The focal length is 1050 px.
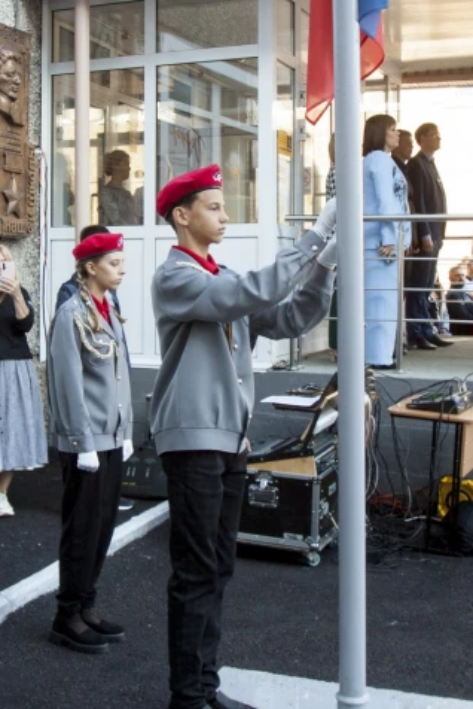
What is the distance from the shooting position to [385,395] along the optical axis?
24.9 ft

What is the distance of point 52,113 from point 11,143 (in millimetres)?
991

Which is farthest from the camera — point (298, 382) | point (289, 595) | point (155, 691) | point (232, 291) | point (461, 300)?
point (461, 300)

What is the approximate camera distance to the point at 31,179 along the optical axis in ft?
28.2

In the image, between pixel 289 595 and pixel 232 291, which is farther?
pixel 289 595

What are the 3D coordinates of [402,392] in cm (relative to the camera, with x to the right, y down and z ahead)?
(117, 26, 755)

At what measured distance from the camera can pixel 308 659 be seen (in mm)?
4739

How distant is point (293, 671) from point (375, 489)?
2.69 metres

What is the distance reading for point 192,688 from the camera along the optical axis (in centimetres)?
356

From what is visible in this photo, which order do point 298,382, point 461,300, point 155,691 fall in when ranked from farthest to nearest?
1. point 461,300
2. point 298,382
3. point 155,691

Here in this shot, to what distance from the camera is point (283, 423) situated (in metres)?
7.69

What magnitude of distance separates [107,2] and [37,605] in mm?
5546

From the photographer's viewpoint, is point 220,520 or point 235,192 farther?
point 235,192

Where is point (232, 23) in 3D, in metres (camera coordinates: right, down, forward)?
(-0.03, -2.74, 8.55)

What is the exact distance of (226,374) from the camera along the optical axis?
361 centimetres

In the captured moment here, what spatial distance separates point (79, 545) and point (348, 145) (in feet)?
7.96

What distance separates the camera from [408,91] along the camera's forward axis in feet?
46.1

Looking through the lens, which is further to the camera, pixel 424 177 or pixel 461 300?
pixel 461 300

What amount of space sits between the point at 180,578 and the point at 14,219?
5205mm

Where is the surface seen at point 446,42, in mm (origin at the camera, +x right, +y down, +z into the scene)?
(2343, -3471, 11618)

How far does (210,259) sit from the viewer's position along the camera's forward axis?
12.4ft

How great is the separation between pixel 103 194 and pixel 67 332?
4186mm

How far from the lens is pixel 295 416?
748 centimetres
